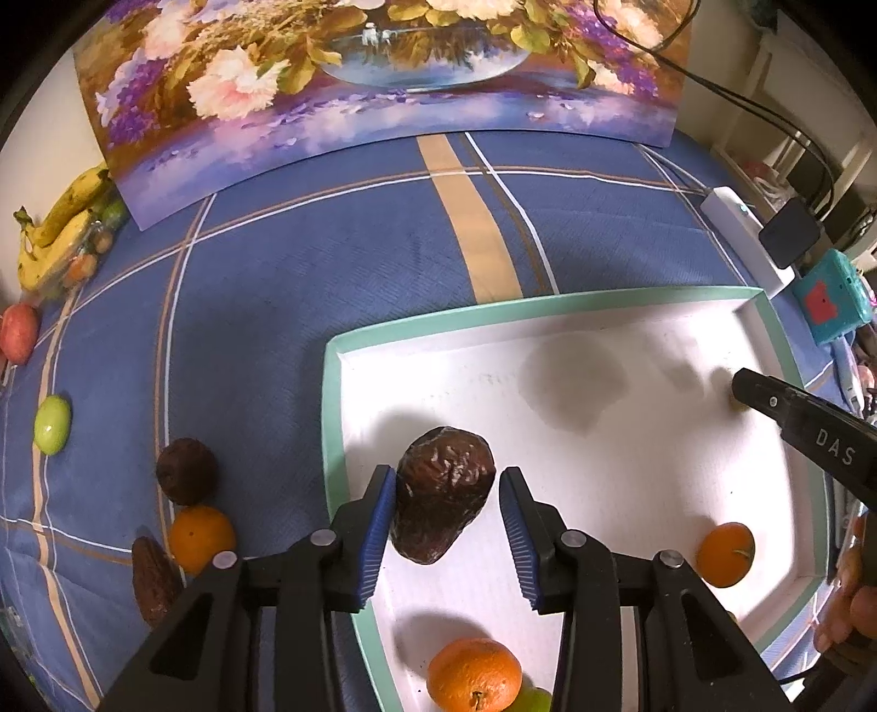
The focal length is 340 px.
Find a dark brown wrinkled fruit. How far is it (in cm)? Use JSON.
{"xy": [445, 470], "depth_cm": 10.8}
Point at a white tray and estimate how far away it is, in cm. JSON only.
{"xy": [601, 394], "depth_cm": 15.7}
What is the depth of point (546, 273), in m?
0.175
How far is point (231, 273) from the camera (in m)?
0.180
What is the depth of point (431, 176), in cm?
20.7
